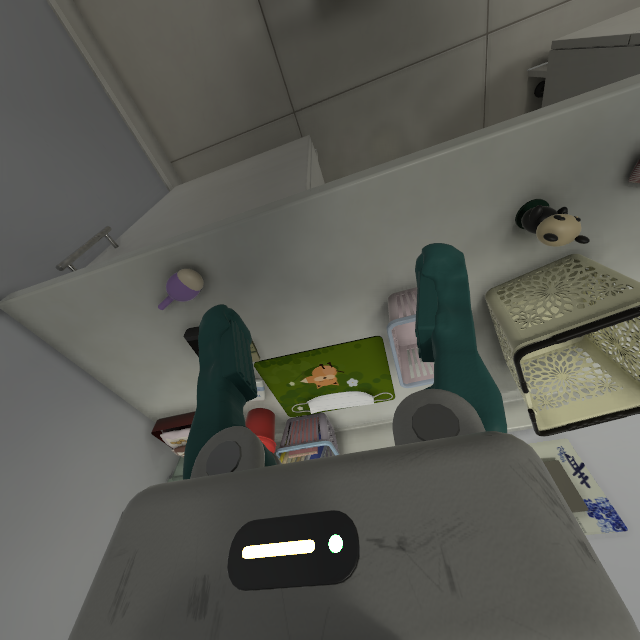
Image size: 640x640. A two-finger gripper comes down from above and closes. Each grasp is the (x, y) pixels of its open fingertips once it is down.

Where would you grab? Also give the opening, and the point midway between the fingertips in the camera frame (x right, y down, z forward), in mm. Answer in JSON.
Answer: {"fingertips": [[538, 206], [565, 248]], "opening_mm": 81, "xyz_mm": [282, -111, 355]}

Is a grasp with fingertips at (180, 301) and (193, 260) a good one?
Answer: Yes

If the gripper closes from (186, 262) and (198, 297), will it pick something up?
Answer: Yes

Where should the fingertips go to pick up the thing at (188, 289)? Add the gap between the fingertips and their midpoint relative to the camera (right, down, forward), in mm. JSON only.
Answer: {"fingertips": [[164, 269], [207, 291]], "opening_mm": 67, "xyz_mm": [-203, -60, 448]}

